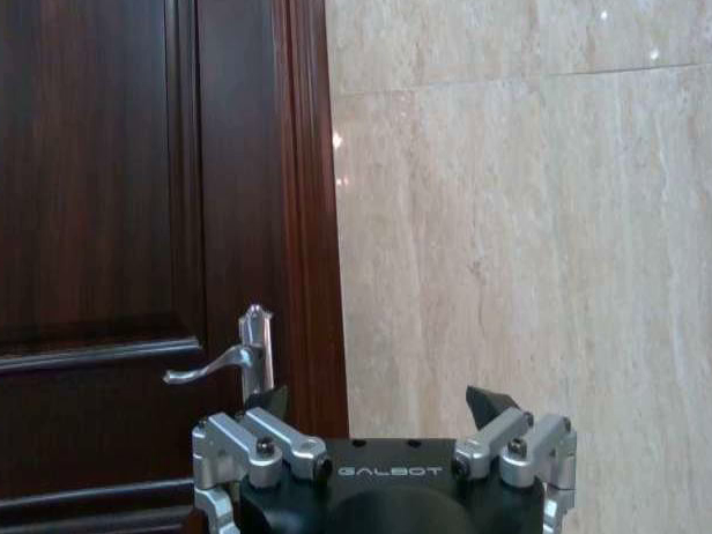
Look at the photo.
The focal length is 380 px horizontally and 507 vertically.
Prompt: Range to the silver door handle located at <222, 362>? Tell me briefly.
Response: Close to 435 millimetres.

Prompt: Range to the spot at pixel <387, 260>? Tell me briefly.
Response: Close to 392 millimetres.

Prompt: Range to the spot at pixel <497, 295>? Tell me briefly.
Response: Close to 389 millimetres.

Prompt: Range to the spot at pixel <395, 252>? Tell me briefly.
Response: Close to 392 millimetres.

Prompt: Range to the spot at pixel <608, 124>? Tell me briefly.
Response: Close to 401 millimetres.

